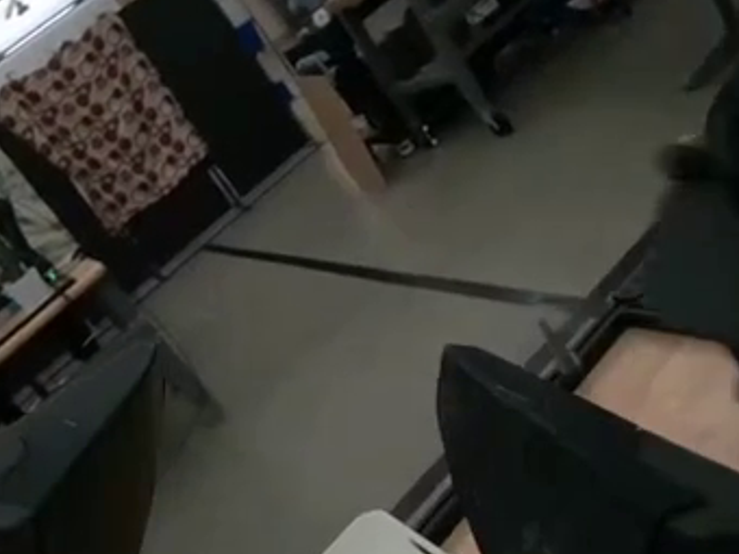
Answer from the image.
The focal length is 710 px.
> Is the camera more than 20 ft away from the point at (407, 270)? Answer yes or no.
No
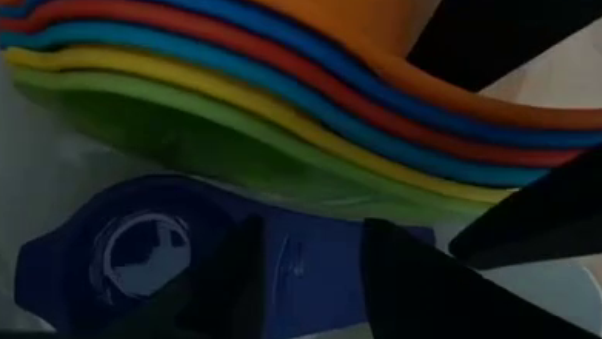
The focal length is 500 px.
> Is the camera more than 0.5 ft away from the nested measuring cups at (240, 56)? Answer yes or no.
No
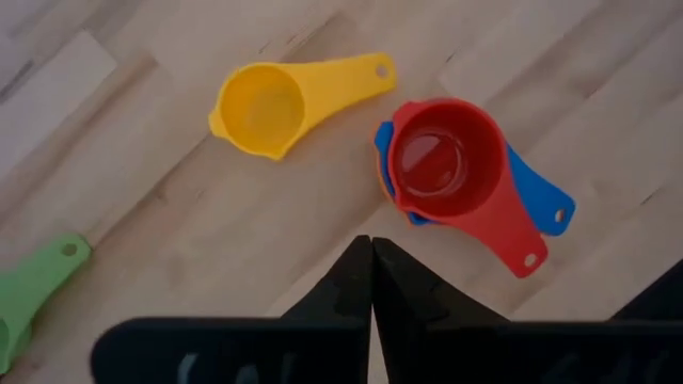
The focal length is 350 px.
> Is the camera more than 0.4 ft away from the red measuring cup at (443, 160)? Answer yes or no.
Yes
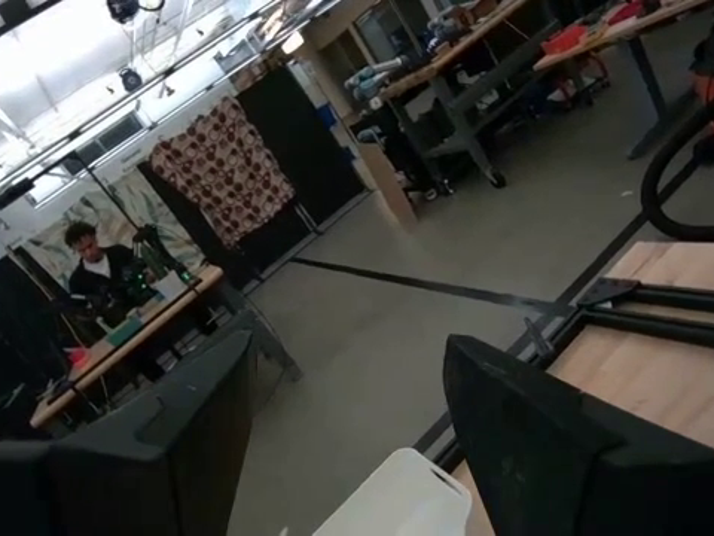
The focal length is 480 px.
> Is the camera more than 0.2 ft away from the point at (226, 417)? Answer yes or no.
Yes
